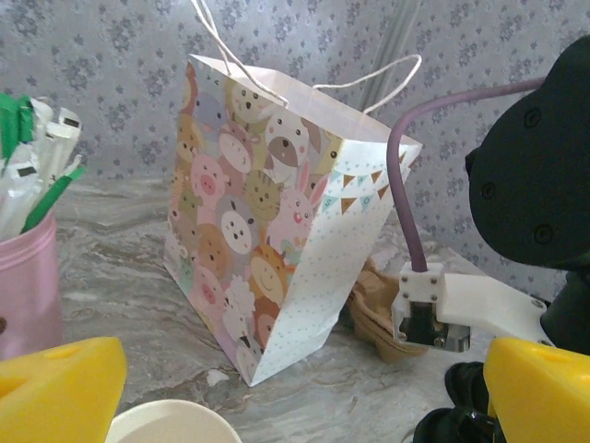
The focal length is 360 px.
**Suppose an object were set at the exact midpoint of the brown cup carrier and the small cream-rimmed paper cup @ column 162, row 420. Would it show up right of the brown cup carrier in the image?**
no

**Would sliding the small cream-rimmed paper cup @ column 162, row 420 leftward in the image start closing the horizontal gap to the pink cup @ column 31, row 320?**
yes

